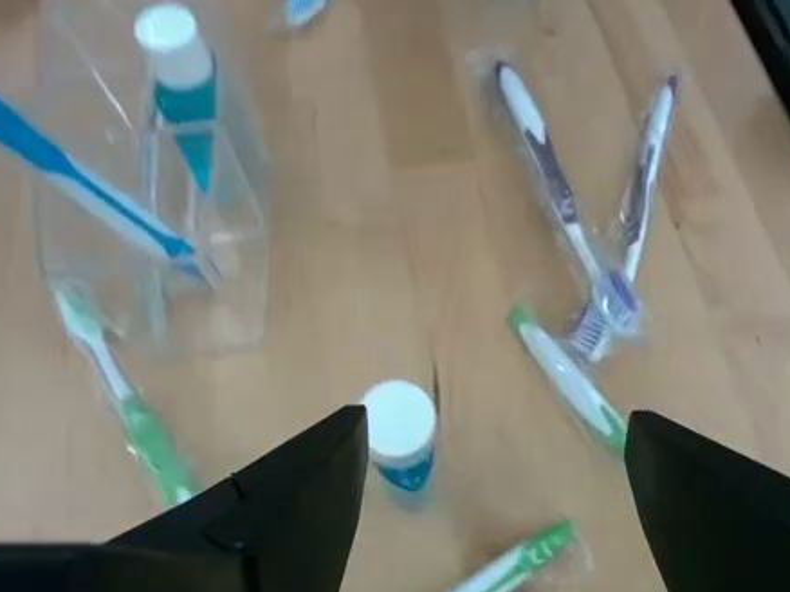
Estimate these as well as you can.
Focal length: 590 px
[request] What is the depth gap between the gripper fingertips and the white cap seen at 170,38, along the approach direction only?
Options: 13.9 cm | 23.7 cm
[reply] 13.9 cm
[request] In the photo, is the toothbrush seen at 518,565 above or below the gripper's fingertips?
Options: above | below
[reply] below
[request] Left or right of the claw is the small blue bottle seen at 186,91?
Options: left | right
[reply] left
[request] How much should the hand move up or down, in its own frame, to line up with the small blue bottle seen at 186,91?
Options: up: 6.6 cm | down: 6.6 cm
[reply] up: 6.6 cm
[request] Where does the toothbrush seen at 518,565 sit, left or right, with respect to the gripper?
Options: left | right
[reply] right
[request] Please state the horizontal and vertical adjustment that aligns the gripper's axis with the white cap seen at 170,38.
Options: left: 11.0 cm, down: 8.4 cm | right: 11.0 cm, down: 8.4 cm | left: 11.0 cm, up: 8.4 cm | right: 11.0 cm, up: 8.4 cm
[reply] left: 11.0 cm, up: 8.4 cm
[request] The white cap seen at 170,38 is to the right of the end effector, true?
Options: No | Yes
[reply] No
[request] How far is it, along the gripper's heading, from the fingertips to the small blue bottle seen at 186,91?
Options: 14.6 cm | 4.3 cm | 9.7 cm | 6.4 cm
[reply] 14.6 cm
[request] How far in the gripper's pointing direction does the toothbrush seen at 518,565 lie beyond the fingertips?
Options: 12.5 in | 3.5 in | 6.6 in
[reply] 3.5 in
